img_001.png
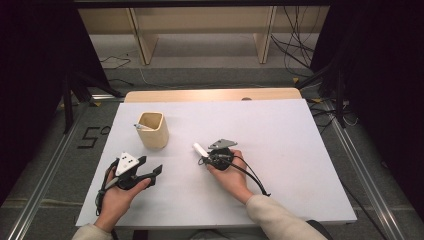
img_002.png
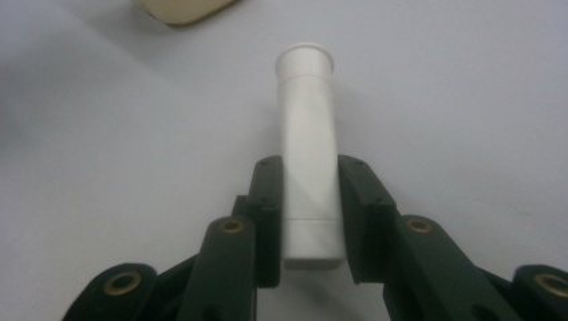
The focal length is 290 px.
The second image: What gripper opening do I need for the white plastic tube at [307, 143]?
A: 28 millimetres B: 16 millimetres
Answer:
B: 16 millimetres
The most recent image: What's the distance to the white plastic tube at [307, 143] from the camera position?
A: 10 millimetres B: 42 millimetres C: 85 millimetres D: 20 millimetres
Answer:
C: 85 millimetres
